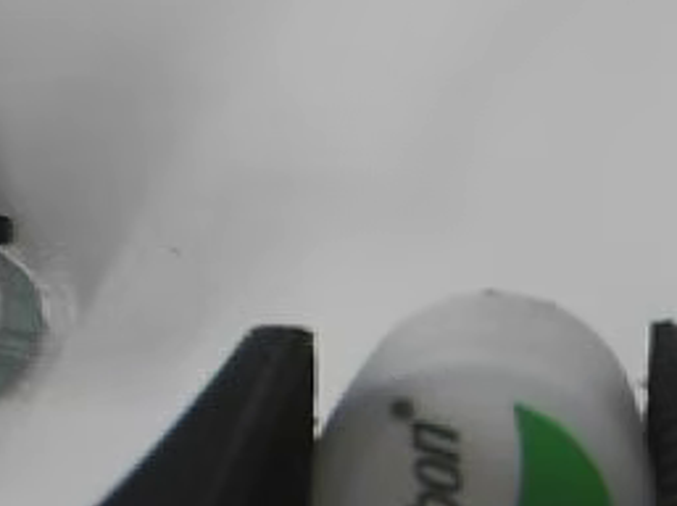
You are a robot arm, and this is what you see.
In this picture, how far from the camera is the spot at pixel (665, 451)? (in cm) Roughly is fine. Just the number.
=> 11
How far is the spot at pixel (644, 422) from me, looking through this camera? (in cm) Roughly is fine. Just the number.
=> 12
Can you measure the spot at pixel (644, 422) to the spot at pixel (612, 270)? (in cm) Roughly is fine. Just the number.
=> 35
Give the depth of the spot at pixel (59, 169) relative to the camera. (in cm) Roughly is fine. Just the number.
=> 47
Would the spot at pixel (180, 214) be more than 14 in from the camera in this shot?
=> yep
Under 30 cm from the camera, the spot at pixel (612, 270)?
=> nope
